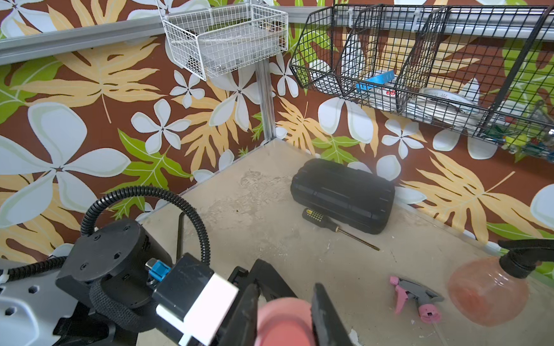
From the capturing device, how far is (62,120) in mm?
461

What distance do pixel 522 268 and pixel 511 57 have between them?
296 mm

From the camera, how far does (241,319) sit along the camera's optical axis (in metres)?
0.07

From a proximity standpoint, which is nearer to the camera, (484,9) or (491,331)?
(484,9)

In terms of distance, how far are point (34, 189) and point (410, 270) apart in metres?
0.82

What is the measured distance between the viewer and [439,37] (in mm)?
361

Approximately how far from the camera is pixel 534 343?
0.33 meters

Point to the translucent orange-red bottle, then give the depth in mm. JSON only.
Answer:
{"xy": [487, 296], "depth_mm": 324}

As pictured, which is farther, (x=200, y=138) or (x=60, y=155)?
(x=200, y=138)

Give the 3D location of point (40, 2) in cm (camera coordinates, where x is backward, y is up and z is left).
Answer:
(-38.4, 27.5, 41.0)

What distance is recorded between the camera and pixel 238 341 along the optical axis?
2.35 inches

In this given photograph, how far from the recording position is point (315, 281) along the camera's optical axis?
439 mm

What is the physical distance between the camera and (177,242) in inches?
21.27

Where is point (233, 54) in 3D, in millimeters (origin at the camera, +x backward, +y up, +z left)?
(-489, 250, 98)

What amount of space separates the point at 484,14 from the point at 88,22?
687 mm

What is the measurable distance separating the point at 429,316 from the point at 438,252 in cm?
14.6

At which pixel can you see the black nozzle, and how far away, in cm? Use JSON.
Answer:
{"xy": [521, 260], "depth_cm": 28.5}

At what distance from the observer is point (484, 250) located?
45.1 cm

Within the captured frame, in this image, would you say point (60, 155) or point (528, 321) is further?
point (60, 155)
